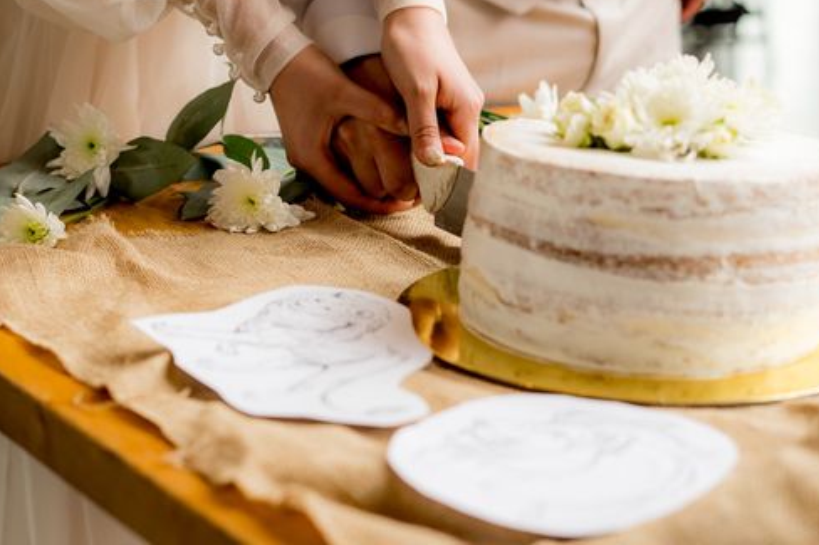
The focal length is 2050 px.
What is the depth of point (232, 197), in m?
1.400
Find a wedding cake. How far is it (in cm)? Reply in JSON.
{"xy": [652, 238], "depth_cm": 104.7}
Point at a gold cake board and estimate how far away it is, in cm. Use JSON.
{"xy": [531, 373], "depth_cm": 108.1}
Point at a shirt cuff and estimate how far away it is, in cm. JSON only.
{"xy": [343, 22], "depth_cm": 146.3}
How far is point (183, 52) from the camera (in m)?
1.683
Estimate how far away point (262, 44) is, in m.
1.445
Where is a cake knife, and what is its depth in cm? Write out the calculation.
Location: (445, 192)
Endpoints: (438, 165), (457, 233)
Span in the image = √((457 − 438)² + (233 − 165)²) = 71 px
Physical span ≈ 4.6 cm
Depth = focal length × physical span ÷ span in the image = 2050 × 4.6 ÷ 71 = 132.8 cm
